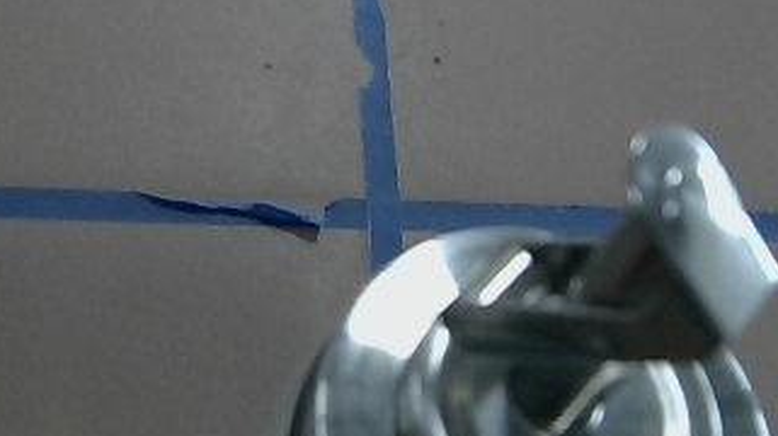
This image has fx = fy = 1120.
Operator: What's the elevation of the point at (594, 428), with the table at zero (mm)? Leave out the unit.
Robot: 167
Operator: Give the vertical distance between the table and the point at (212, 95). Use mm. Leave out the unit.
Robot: 0
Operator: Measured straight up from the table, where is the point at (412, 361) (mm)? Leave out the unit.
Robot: 160
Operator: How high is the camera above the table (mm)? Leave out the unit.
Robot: 283
